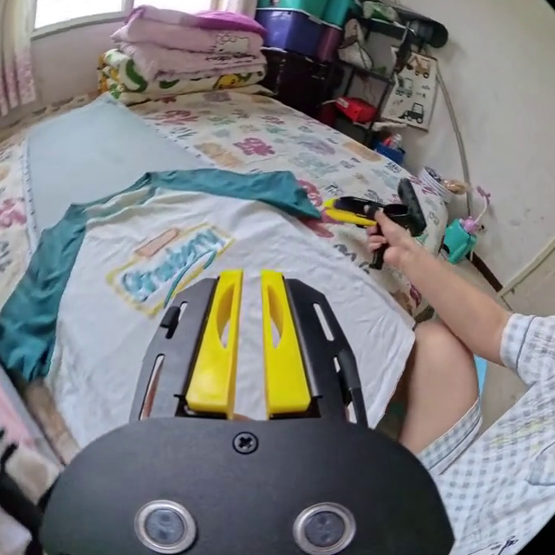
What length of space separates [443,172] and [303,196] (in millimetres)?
2222

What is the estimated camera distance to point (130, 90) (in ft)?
2.72

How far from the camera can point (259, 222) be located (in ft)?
1.85

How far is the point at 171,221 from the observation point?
0.49m

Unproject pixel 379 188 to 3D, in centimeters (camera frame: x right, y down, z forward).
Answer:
(48.5, -40.2, 94.5)

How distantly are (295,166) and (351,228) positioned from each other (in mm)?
366

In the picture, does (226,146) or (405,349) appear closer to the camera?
(405,349)

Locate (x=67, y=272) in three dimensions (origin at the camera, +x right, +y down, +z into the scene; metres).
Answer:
(-0.442, -0.005, 0.341)

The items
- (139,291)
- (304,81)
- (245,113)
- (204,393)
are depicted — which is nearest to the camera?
(204,393)

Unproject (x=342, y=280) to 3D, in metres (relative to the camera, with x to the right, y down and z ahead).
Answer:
(0.159, 0.009, 0.543)

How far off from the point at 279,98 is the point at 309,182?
58.70 inches

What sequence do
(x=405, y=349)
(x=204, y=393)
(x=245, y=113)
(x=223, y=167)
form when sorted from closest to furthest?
(x=204, y=393)
(x=405, y=349)
(x=223, y=167)
(x=245, y=113)

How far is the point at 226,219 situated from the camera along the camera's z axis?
0.54 metres

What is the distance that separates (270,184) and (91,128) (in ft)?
3.08

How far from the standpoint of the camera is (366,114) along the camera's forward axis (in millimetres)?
1770

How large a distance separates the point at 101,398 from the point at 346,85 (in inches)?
124.33

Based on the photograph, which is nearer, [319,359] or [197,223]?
[319,359]

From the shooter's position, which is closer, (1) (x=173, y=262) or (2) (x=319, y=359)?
(2) (x=319, y=359)

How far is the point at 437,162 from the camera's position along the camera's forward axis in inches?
73.76

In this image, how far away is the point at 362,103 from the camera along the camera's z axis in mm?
1831

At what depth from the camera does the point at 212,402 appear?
0.06 m

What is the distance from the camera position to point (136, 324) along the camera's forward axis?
345 millimetres

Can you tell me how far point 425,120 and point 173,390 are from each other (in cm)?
283.5
